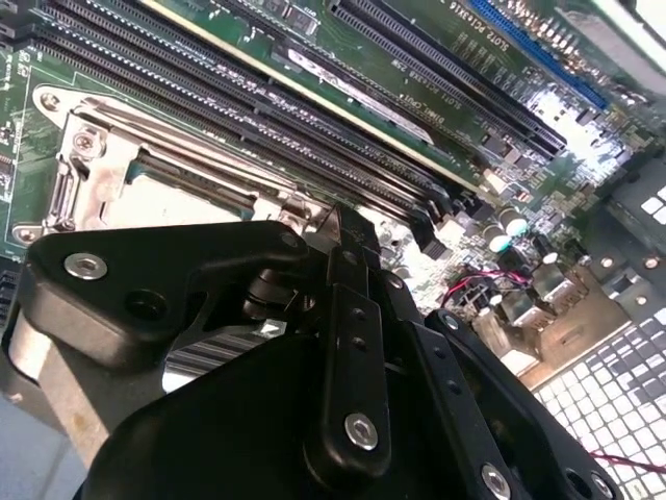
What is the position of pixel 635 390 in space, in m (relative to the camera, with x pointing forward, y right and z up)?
(0.150, 0.112, -0.052)

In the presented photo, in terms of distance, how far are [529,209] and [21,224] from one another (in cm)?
19.2

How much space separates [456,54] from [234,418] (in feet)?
0.382

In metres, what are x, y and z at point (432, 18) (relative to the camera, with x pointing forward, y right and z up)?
(0.116, 0.029, 0.066)

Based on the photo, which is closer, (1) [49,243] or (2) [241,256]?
(1) [49,243]

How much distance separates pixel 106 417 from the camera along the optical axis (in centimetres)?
6.1

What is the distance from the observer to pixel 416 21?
0.117 metres

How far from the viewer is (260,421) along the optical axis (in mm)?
65

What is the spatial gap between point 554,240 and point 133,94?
16.8 cm

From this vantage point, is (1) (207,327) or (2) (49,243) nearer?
(2) (49,243)

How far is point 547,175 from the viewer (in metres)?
0.155

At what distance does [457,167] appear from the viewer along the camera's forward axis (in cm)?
12.9

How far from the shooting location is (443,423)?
0.233 ft

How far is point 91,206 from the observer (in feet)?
0.454

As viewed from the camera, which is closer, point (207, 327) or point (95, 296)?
point (95, 296)

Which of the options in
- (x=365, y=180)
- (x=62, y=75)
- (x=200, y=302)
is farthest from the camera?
(x=365, y=180)

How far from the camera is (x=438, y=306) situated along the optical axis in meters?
0.195

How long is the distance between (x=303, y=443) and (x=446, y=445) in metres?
0.024

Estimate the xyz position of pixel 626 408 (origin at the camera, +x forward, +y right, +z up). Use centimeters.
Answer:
(15.0, 10.9, -5.9)

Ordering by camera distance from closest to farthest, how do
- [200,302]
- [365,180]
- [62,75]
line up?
1. [200,302]
2. [62,75]
3. [365,180]

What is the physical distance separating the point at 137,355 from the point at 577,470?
0.271 ft

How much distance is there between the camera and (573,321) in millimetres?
177

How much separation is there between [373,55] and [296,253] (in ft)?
0.209
